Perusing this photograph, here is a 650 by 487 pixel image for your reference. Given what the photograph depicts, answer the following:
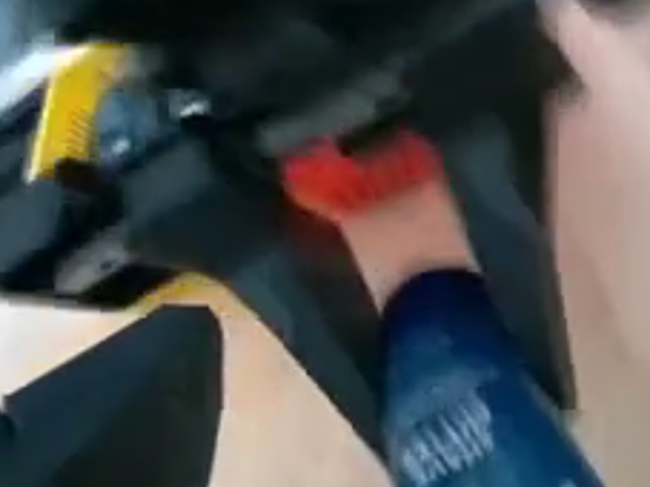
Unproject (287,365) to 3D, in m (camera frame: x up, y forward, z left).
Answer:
(-0.042, 0.335, 0.013)

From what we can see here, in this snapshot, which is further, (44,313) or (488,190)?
(44,313)

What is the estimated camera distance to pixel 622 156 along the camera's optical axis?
0.296 metres

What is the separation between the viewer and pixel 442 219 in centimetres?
33.0

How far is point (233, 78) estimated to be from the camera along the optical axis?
0.203 meters

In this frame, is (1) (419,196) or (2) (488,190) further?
(1) (419,196)

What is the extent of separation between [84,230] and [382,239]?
145 millimetres

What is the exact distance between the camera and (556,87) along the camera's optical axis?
0.202 metres

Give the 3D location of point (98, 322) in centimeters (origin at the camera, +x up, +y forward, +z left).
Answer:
(-3.4, 42.4, 10.0)

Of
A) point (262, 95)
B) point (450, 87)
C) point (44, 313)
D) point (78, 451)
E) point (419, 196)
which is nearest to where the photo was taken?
point (78, 451)

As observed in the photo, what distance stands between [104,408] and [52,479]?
11mm

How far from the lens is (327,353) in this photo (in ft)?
0.629

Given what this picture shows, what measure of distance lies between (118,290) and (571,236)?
139mm

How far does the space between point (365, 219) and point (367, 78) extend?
15.5 centimetres

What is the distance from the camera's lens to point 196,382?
95 millimetres

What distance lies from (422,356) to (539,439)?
0.130 feet

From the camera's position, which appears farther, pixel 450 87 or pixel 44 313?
pixel 44 313

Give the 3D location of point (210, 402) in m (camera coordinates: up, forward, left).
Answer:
(-0.017, 0.102, 0.012)

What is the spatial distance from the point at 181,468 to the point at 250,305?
106 mm

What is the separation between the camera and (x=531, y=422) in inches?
5.83

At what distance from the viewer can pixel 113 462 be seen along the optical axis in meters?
0.076

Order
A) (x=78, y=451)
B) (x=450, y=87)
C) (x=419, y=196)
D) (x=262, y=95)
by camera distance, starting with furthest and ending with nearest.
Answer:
(x=419, y=196), (x=262, y=95), (x=450, y=87), (x=78, y=451)

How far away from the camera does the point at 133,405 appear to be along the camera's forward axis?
79 millimetres
